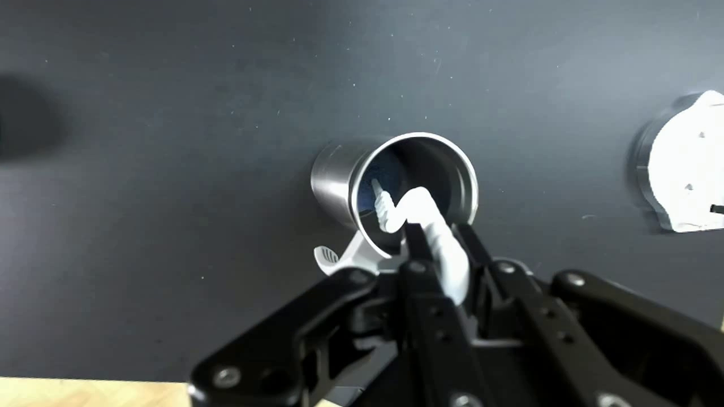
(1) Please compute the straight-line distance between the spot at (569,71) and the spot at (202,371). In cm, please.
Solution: 56.7
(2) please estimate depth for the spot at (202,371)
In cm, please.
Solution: 8.5
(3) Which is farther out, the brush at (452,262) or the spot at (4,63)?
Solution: spot at (4,63)
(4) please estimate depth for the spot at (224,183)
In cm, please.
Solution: 46.5
